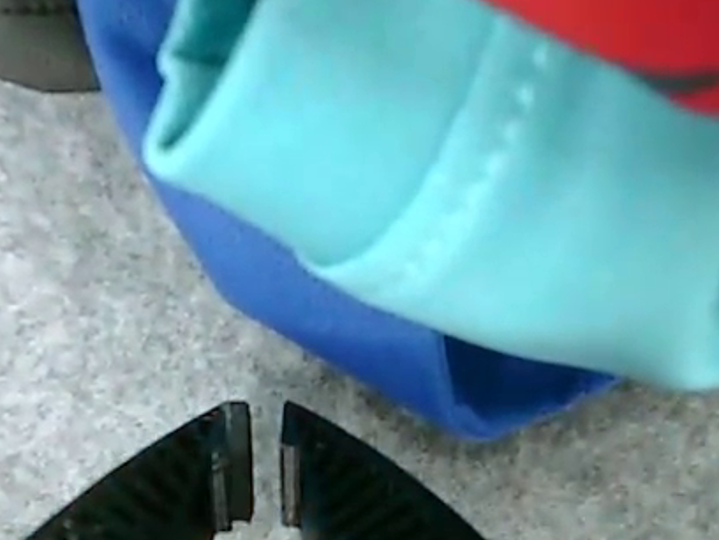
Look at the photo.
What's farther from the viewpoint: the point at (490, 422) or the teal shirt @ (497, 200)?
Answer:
the point at (490, 422)
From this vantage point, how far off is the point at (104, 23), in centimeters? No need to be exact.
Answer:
10cm
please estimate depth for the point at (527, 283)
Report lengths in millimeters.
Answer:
68mm
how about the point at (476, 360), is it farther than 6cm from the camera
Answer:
yes
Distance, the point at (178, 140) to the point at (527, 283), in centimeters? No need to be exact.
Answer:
3cm
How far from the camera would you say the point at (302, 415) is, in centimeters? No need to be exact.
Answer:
12cm
